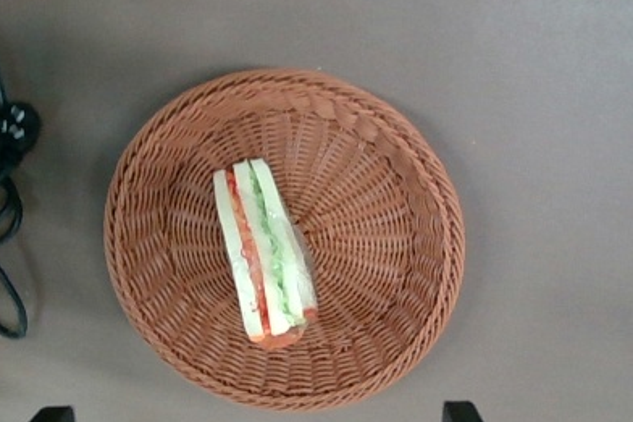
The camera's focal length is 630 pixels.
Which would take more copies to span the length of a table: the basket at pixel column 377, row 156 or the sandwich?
The sandwich
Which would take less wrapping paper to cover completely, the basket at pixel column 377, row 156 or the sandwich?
The sandwich
